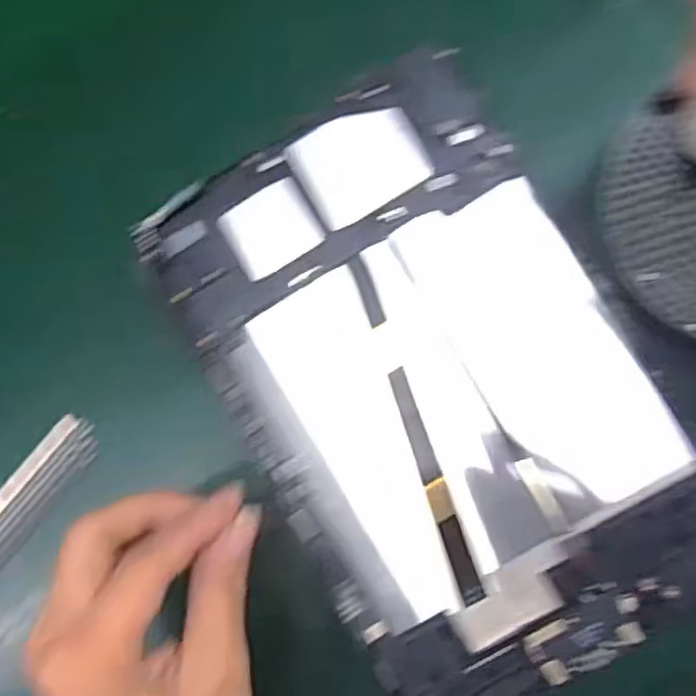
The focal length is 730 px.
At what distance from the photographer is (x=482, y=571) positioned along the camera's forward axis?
0.906 ft

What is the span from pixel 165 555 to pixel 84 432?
4.30 inches

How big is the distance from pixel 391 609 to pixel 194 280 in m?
0.15

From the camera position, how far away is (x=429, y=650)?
0.27 metres

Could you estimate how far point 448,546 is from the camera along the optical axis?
0.919ft

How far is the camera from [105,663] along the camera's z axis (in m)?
0.22

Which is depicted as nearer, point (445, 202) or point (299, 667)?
point (445, 202)

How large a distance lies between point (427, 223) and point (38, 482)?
20.6 cm

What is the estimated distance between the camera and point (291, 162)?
0.30m

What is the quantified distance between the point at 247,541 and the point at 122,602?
4.6cm

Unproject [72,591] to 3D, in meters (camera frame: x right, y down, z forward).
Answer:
(-0.093, 0.082, 0.241)

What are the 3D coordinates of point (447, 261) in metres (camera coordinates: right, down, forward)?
(0.040, -0.035, 0.297)

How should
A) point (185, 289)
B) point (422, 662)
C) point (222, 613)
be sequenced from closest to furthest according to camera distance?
point (222, 613) → point (422, 662) → point (185, 289)

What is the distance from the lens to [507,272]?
0.30 meters

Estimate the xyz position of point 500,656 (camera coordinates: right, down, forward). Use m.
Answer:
(0.058, 0.118, 0.271)

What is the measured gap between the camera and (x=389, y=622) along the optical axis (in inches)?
10.84

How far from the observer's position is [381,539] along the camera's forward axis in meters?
0.28

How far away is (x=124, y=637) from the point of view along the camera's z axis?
229 mm

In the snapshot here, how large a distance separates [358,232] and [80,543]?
0.513 feet

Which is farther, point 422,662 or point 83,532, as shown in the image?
point 422,662

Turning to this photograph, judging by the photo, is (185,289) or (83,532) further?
(185,289)

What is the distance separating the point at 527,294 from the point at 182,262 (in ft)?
0.46

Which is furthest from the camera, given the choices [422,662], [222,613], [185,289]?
[185,289]
